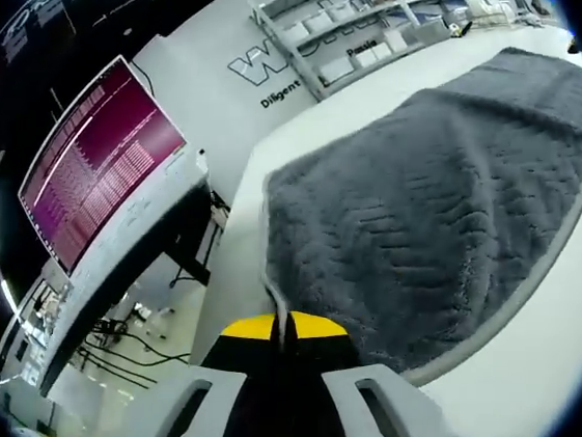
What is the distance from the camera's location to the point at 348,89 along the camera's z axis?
810 mm

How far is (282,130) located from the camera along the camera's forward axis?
0.881m

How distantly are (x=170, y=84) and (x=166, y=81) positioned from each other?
0.255 ft

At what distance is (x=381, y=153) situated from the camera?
0.767 feet

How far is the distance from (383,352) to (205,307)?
0.203 metres

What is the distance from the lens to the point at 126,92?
0.724 ft

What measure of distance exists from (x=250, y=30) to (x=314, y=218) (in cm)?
281.4

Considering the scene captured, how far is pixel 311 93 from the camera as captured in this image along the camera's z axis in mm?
2307

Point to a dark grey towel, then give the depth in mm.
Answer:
[433,208], 133 mm

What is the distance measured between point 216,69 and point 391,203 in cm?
272.4

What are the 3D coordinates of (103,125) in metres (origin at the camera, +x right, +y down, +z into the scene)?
(-0.281, -0.141, 0.217)

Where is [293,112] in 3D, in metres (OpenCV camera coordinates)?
(0.034, -1.259, 2.411)

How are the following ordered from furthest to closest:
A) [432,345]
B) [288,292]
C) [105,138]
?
1. [105,138]
2. [288,292]
3. [432,345]

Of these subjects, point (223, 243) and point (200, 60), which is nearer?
point (223, 243)

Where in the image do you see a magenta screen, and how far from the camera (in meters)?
(101, 166), 0.227 meters

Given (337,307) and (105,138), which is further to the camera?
(105,138)

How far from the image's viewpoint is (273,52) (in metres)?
2.038

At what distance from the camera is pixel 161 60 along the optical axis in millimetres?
1798

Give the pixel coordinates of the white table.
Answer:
(547,343)

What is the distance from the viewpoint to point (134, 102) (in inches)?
9.03
